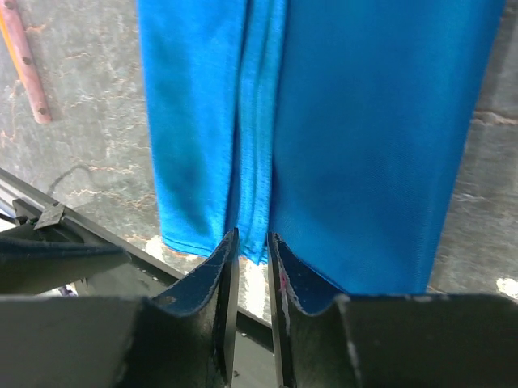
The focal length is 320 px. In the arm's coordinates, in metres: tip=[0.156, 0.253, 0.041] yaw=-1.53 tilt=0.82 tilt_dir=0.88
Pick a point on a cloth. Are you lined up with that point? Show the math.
Cloth: at (310, 120)
Where the gripper would land, going straight down: (281, 222)
Gap right in the image ≈ 0.015 m
Gap up in the image ≈ 0.053 m
Image right, in the arm's axes = (cos(yaw), sin(yaw)) = (cos(-1.53), sin(-1.53)) = (0.041, -0.999)
Image up, in the arm's axes = (-sin(yaw), cos(yaw)) = (0.999, 0.041)
Move = gap right × image right + gap up × image up = 0.015 × (0.041, -0.999) + 0.053 × (0.999, 0.041) = (0.054, -0.013) m
Goal = tip + move = (0.156, 0.253) + (0.054, -0.013) = (0.210, 0.240) m
Distance to move = √(0.054² + (-0.013)²) = 0.056 m
Lined up (within 0.02 m)? 0.056 ≥ 0.02, so no
